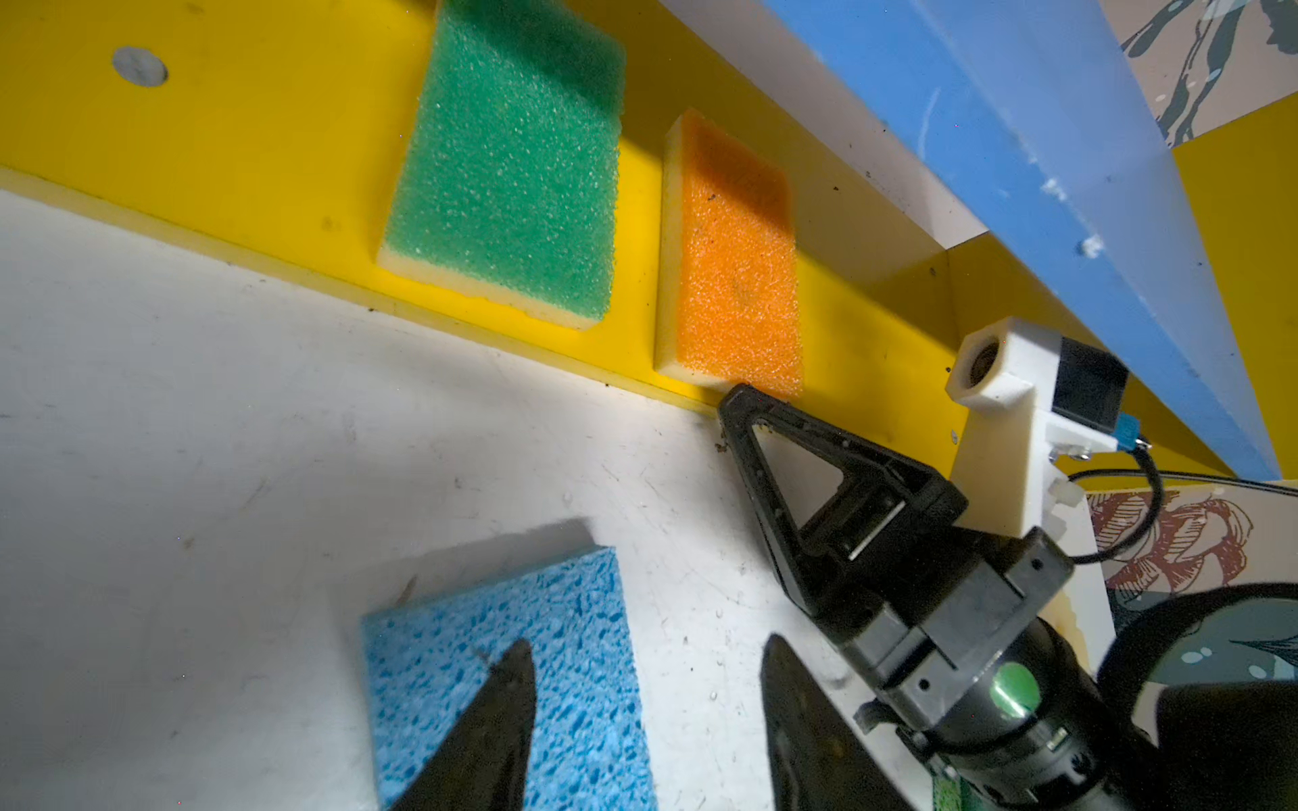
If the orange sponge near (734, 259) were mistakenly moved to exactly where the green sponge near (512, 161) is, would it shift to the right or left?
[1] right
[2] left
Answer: 2
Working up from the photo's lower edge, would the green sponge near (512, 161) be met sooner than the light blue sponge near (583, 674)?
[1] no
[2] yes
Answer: 1
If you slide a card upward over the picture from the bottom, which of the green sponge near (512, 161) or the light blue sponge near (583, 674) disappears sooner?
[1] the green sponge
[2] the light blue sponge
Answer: 2
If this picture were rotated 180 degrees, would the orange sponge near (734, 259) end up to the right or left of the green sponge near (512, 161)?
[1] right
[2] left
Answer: 2
